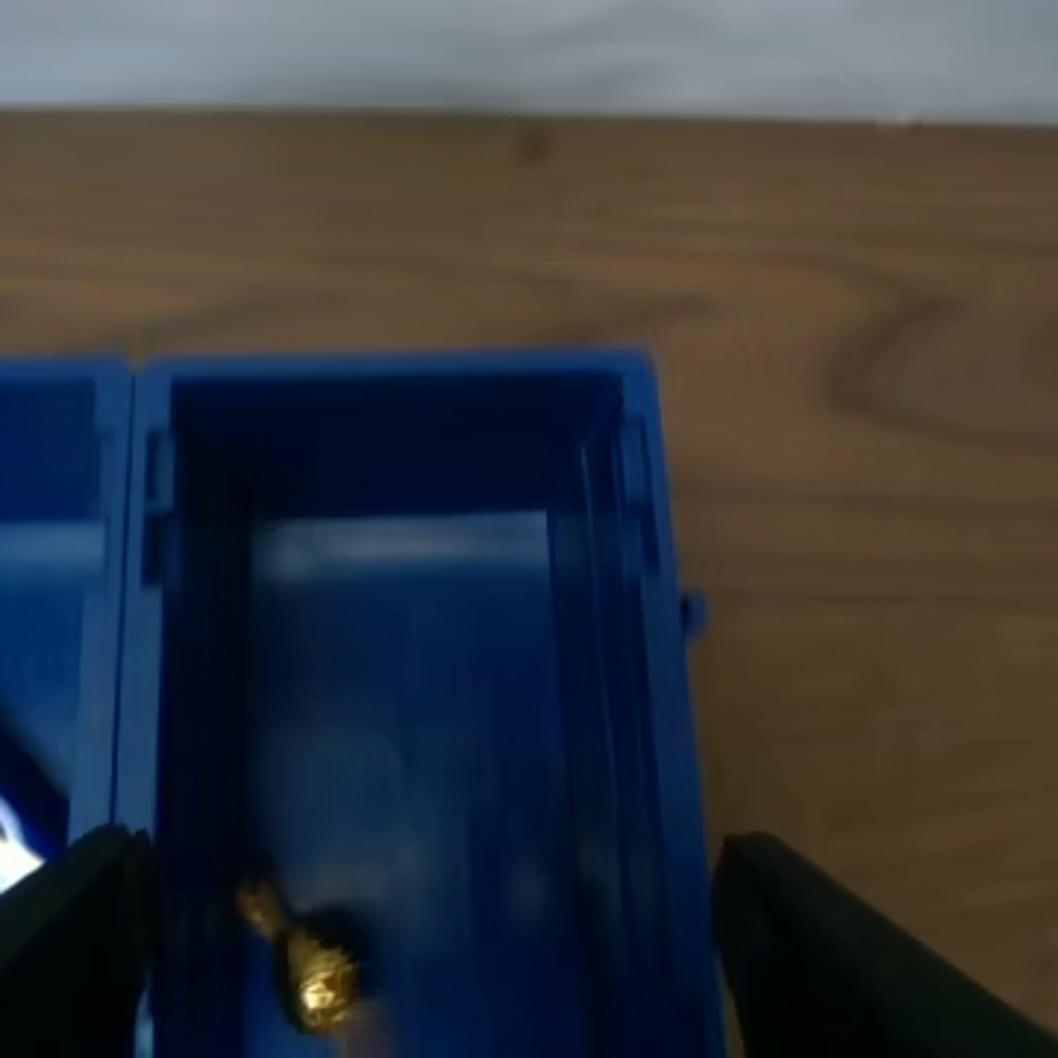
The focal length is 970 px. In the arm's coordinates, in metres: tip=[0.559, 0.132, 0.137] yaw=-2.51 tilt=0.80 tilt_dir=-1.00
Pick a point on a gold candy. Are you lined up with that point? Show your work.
Gold candy: at (301, 947)
Spot straight below the gripper: (416, 834)
Offset right in the picture ≈ -0.026 m
Offset up in the picture ≈ -0.025 m
Picture right, in the arm's axes = (cos(yaw), sin(yaw)) = (cos(-2.51), sin(-2.51)) = (-0.807, -0.590)
Picture up, in the arm's axes = (-sin(yaw), cos(yaw)) = (0.590, -0.807)
Move = offset right · picture right + offset up · picture up = -0.026 · (-0.807, -0.590) + (-0.025) · (0.590, -0.807) = (0.006, 0.036) m
New position = tip + move = (0.559, 0.132) + (0.006, 0.036) = (0.565, 0.168) m
Distance to move = √(0.006² + 0.036²) = 0.036 m
Lined up (within 0.02 m)? 0.036 ≥ 0.02, so no
